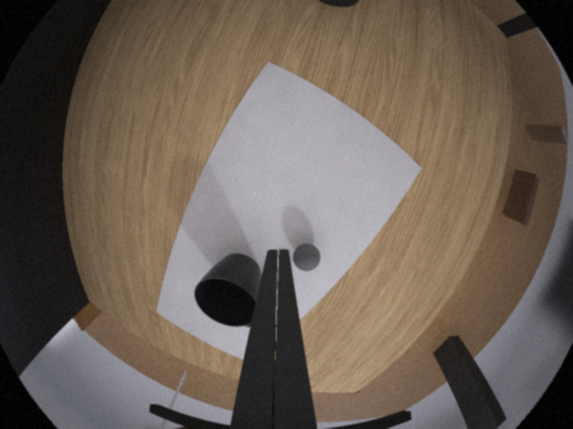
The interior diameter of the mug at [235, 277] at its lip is 9.6 centimetres.
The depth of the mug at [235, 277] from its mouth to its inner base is 8.4 centimetres.
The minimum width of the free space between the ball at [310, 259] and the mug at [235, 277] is 6.0 centimetres.
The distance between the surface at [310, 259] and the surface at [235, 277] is 10.8 centimetres.
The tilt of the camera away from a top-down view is 17°.
